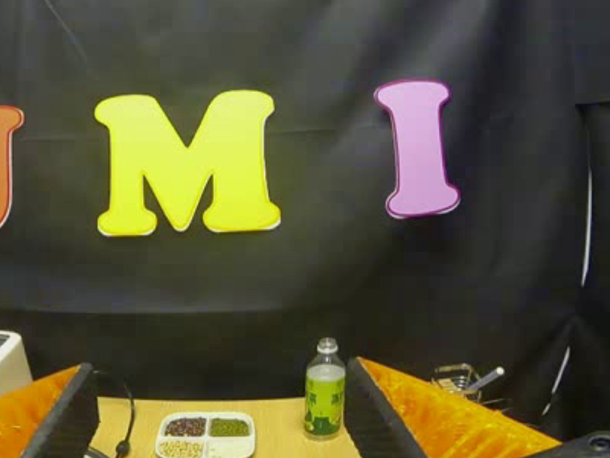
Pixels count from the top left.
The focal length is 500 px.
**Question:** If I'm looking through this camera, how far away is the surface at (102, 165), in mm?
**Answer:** 826 millimeters.

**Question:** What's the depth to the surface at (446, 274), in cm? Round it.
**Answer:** 96 centimeters.

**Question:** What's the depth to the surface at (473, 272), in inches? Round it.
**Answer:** 38 inches.

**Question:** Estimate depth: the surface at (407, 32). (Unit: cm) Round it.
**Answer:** 88 centimeters.

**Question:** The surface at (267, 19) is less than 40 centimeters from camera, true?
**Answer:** Nope.

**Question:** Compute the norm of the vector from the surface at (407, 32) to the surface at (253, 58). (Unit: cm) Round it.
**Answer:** 32 centimeters.

